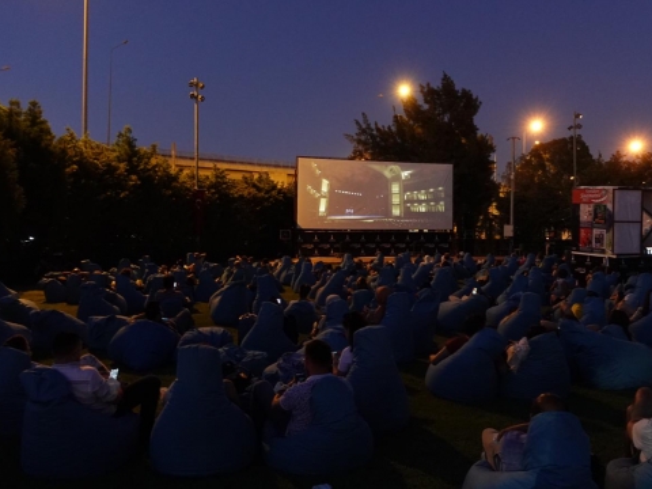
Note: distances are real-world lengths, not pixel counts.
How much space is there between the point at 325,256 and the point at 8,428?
1070 inches

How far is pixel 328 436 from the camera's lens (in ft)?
18.6

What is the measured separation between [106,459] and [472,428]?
328 centimetres

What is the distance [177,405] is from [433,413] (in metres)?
2.96

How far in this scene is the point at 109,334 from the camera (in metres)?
10.7

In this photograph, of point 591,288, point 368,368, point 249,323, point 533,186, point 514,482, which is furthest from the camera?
point 533,186

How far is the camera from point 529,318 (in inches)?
393

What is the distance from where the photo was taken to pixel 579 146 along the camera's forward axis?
6747 centimetres

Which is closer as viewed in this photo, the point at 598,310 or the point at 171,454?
the point at 171,454

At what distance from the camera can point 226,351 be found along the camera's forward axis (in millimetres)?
7801

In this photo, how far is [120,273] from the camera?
15.8 metres

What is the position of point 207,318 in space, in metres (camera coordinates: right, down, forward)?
(-2.33, 1.45, 14.70)

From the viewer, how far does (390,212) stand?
34.1 meters

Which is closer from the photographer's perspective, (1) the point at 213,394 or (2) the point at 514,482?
(2) the point at 514,482

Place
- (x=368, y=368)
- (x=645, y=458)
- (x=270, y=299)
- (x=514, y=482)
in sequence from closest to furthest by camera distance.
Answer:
(x=514, y=482), (x=645, y=458), (x=368, y=368), (x=270, y=299)

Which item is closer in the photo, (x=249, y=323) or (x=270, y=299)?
(x=249, y=323)

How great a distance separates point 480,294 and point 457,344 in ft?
17.2

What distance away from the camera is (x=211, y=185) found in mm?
36537

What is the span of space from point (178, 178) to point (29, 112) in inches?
329

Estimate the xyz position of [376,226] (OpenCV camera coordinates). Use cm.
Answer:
(233, -84, 3374)

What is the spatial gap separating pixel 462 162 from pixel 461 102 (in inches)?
176

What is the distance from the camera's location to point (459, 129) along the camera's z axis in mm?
46738

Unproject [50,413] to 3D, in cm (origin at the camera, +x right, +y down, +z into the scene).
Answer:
(-202, 124, 556)
